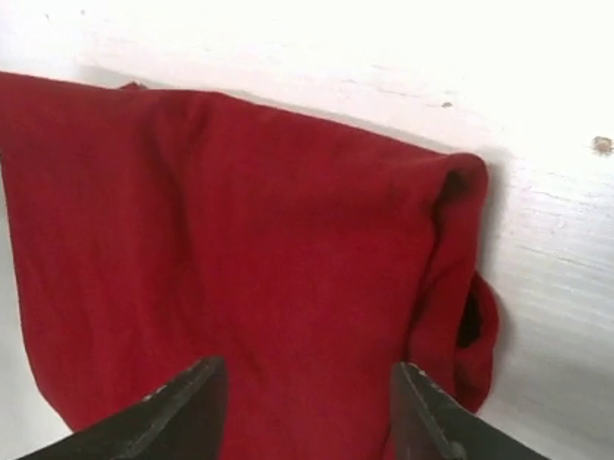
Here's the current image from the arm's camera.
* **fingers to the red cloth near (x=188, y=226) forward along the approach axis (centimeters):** 13.2
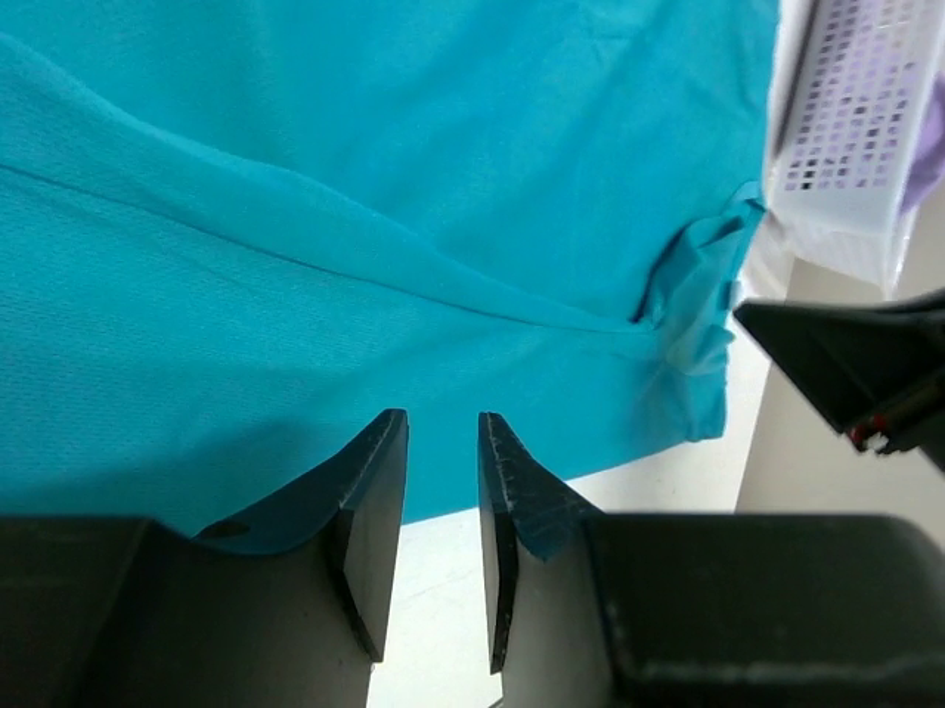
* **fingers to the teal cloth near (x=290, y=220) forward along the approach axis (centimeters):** 4.1
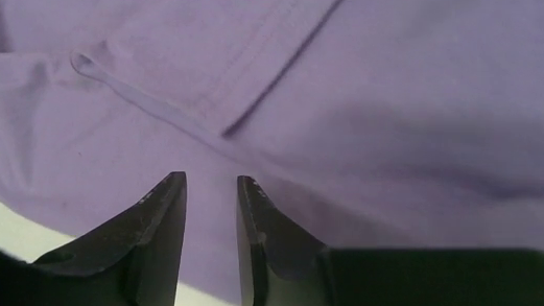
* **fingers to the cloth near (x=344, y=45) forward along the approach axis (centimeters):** 4.7
